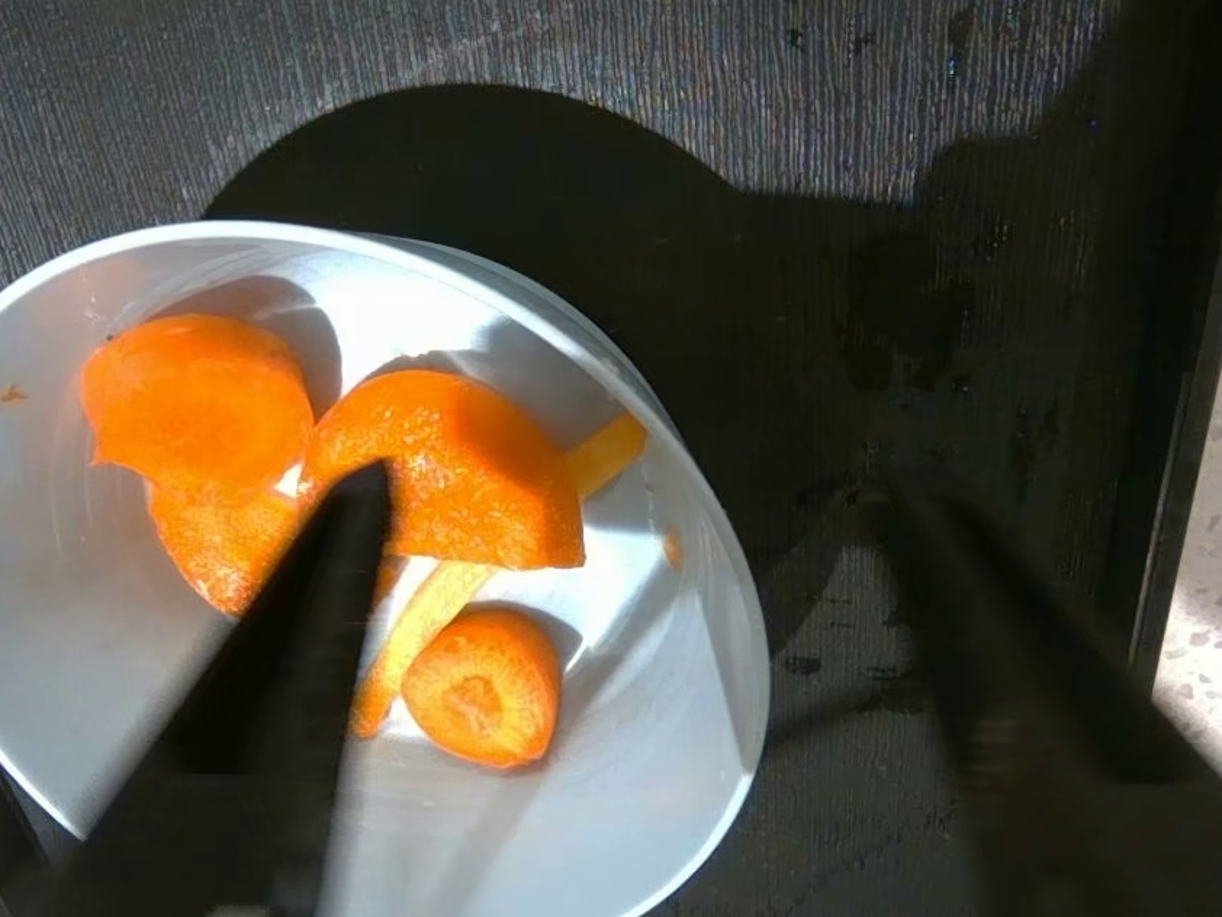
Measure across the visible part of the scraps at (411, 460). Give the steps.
Physical size ≈ 4.2 cm
Endpoints: (310, 447), (578, 484)
Size in pixels = √((578 − 310)² + (484 − 447)²) = 271 px
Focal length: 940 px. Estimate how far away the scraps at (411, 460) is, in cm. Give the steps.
Depth = focal length × physical size ÷ size in pixels = 940 × 4.2 ÷ 271 = 14.6 cm
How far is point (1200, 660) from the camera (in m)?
0.166
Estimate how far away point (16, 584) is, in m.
0.139
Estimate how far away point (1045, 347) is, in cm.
13.9
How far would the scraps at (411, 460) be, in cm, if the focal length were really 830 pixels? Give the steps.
Depth = focal length × physical size ÷ size in pixels = 830 × 4.2 ÷ 271 = 12.9 cm
